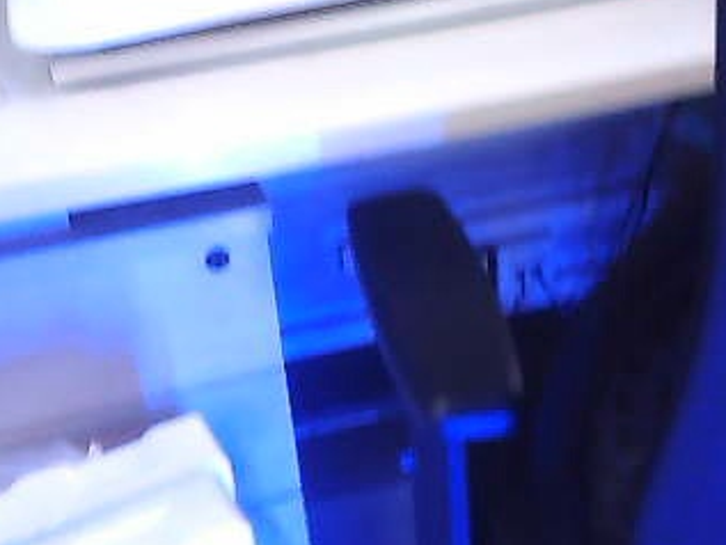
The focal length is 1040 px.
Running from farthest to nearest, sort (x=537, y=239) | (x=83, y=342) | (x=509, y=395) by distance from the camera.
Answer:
(x=537, y=239)
(x=83, y=342)
(x=509, y=395)

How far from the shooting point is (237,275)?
923 mm

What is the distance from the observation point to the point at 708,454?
0.42 meters

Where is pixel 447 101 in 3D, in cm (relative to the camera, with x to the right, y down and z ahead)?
(5.9, -11.9, 72.4)

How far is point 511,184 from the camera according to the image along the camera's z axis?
5.192 ft

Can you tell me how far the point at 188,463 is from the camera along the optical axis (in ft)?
2.41

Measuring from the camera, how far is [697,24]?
2.677 ft

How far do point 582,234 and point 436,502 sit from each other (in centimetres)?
104.6

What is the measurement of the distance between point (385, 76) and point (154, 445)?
0.32 metres

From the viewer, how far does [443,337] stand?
0.64 m

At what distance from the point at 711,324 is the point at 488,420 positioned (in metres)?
0.25

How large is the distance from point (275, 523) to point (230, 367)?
20.8 cm

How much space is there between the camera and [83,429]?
0.94 m

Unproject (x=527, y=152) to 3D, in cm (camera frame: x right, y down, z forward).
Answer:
(24.2, -17.8, 155.7)

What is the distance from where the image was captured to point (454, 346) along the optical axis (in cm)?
63.4

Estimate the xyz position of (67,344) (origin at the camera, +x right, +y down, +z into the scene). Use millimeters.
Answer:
(-258, 64, 893)

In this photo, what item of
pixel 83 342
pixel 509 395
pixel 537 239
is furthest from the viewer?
pixel 537 239

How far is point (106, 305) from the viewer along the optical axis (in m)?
0.89

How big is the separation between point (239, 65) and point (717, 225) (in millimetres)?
543

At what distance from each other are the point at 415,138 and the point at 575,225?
3.226ft

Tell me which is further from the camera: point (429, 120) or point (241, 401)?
point (241, 401)

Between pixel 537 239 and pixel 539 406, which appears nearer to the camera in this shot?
pixel 539 406

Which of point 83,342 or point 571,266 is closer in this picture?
point 83,342
